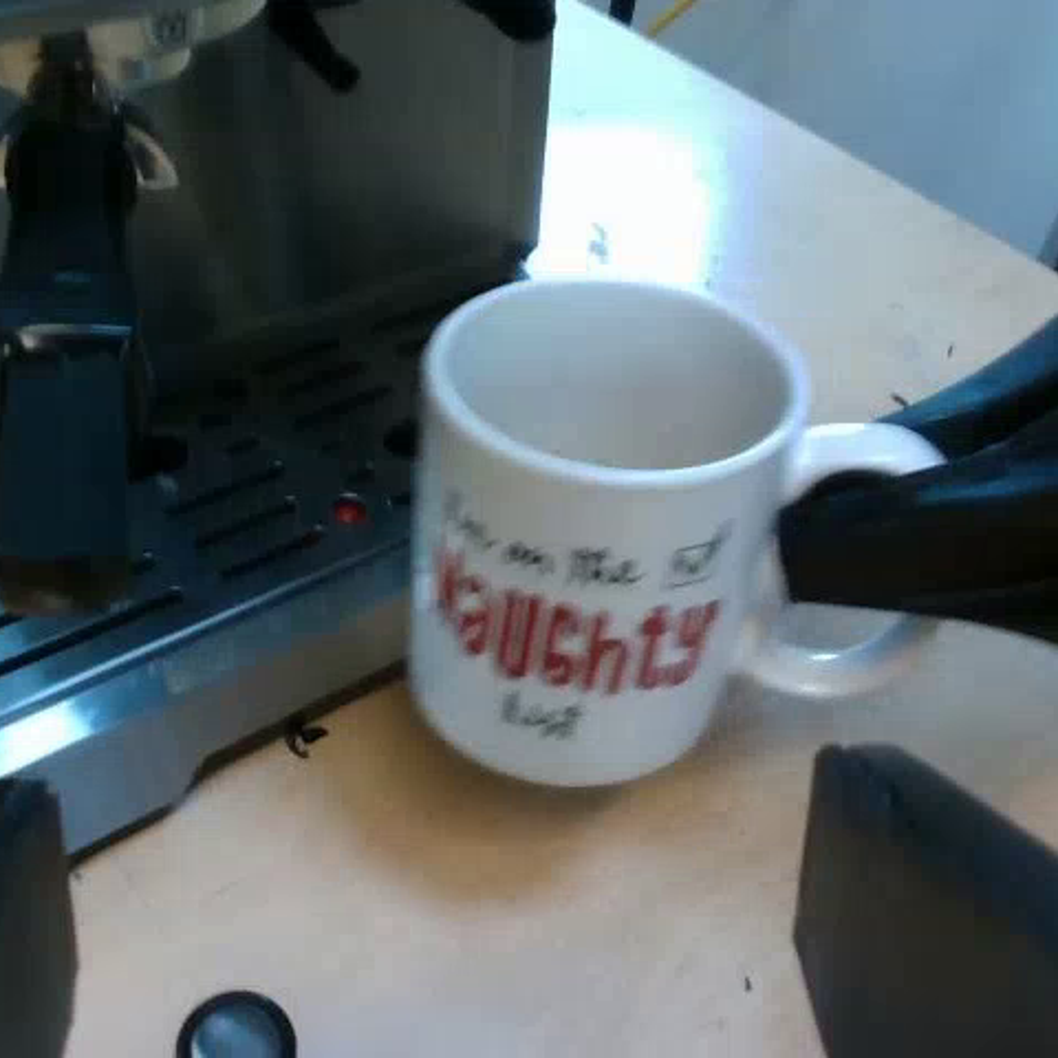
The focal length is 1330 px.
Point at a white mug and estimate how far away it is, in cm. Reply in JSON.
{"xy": [607, 530], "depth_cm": 27.7}
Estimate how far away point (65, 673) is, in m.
0.348
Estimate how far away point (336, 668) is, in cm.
38.8
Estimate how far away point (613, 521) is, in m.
0.274
